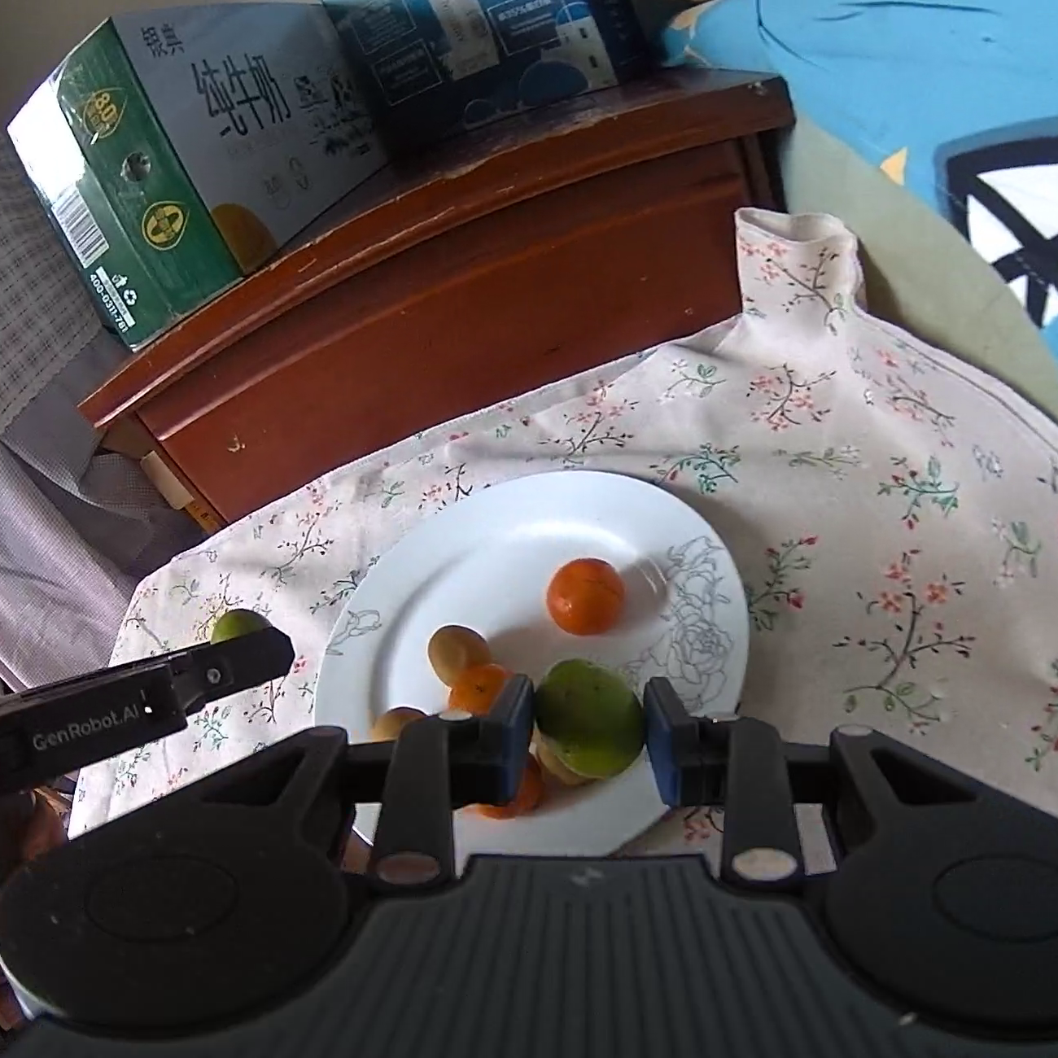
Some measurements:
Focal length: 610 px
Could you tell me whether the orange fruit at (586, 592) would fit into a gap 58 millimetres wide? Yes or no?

Yes

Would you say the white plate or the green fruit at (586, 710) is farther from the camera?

The white plate, by depth.

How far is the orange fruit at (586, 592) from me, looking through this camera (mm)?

Roughly 243 millimetres.

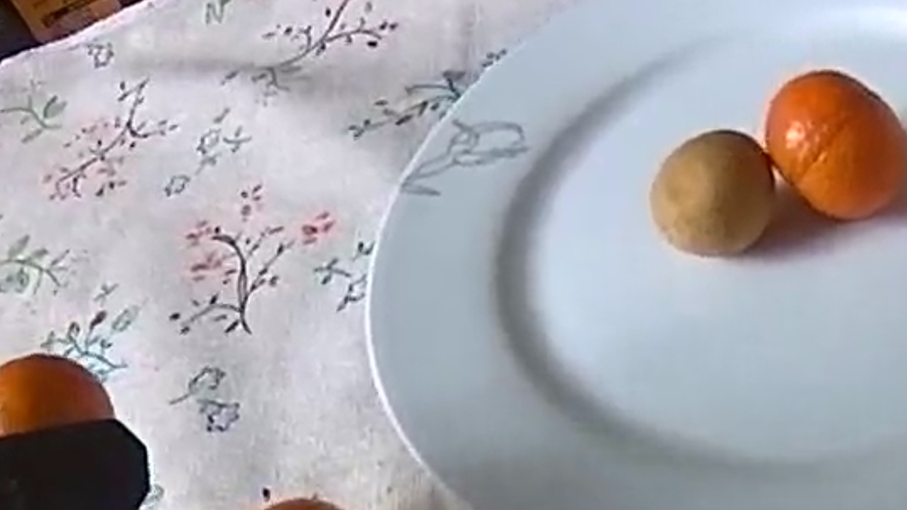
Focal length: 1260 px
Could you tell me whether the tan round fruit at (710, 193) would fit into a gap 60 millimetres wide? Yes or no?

Yes

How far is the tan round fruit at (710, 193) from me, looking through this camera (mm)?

Roughly 262 millimetres.

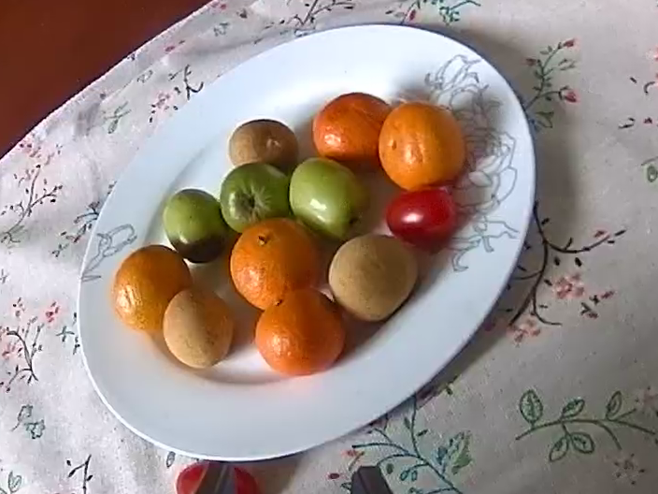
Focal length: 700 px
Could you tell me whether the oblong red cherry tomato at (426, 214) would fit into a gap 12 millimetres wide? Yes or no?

No

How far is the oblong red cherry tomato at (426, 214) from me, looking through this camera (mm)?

Roughly 228 millimetres.

